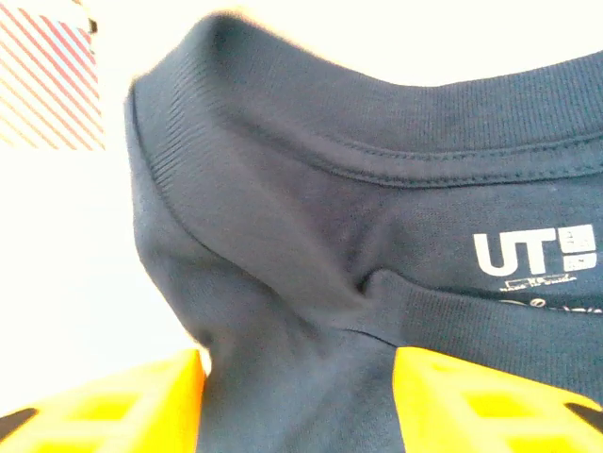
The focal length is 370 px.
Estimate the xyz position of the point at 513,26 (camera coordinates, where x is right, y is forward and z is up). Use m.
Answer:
(0.067, 0.114, 0.062)

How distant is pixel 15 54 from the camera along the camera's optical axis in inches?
8.71

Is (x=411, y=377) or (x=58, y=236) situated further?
(x=58, y=236)

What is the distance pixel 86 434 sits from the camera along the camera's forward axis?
58 mm

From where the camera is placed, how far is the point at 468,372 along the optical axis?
0.075m

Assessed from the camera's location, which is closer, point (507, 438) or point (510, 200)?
point (507, 438)

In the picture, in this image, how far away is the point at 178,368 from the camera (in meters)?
0.078

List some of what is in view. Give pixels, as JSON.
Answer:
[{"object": "small white square logo", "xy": [577, 247]}, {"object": "inside-out t-shirt", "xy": [284, 245]}]

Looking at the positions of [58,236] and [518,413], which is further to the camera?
[58,236]

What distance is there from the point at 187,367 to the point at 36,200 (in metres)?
0.212

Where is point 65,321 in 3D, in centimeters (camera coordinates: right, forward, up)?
(-15.7, 25.0, -6.4)

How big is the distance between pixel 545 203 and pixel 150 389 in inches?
4.76

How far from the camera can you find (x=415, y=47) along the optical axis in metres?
0.126

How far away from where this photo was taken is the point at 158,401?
6.5 cm

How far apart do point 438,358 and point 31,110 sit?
26.3 centimetres

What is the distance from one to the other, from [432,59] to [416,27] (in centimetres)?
1.3

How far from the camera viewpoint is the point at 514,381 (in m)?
0.071

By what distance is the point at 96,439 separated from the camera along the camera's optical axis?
2.28 inches
